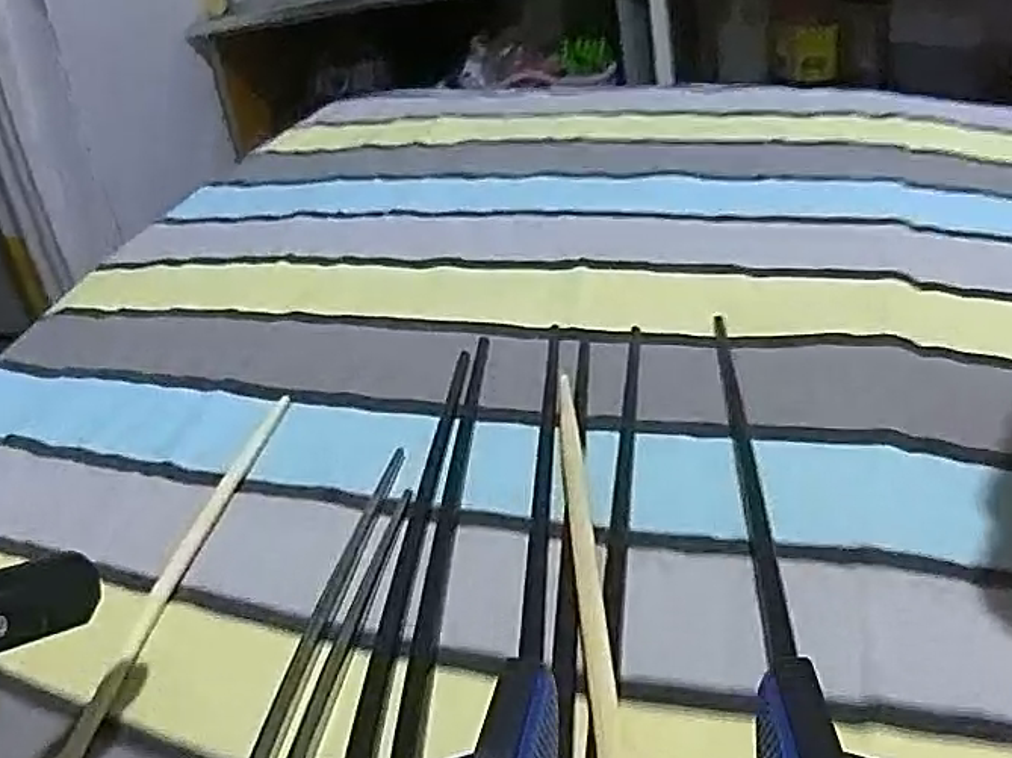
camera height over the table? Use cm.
19 cm
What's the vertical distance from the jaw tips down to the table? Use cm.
8 cm
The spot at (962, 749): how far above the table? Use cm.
0 cm
